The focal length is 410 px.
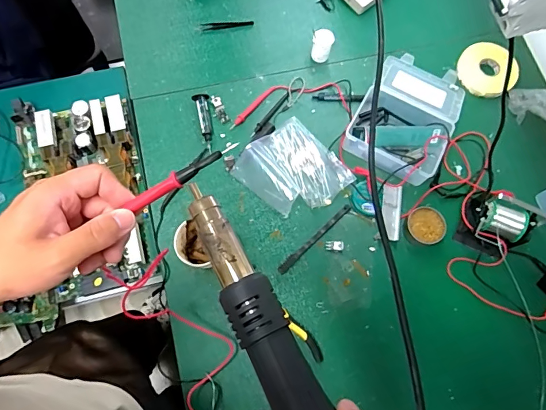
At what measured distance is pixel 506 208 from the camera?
66.7 cm

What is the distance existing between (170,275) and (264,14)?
0.556 metres

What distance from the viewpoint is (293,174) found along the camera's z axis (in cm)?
73.9

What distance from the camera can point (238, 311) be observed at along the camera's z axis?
263 millimetres

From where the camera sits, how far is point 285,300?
2.195 feet

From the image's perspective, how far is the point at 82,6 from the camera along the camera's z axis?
5.883ft

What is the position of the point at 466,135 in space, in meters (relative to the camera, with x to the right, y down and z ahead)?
(0.360, -0.130, 0.766)

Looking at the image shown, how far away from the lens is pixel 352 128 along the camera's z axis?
71.5 cm

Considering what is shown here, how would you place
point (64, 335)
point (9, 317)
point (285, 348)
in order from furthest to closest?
point (9, 317) → point (64, 335) → point (285, 348)

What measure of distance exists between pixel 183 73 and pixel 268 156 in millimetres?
245

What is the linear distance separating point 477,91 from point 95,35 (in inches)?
60.66

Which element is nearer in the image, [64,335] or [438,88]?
[64,335]

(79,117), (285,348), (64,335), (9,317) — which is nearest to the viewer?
(285,348)

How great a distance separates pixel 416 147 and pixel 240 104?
33.5cm

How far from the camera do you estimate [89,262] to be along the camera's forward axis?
1.061 ft

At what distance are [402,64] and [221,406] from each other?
2.275ft

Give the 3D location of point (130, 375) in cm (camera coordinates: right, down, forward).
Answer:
(-20.8, 24.9, 60.2)

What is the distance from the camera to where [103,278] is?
660mm

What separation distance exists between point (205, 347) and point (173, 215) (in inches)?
8.92

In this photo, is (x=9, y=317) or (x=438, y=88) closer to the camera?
(x=438, y=88)

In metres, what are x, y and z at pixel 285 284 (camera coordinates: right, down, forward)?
(0.020, 0.131, 0.677)

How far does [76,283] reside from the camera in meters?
0.655
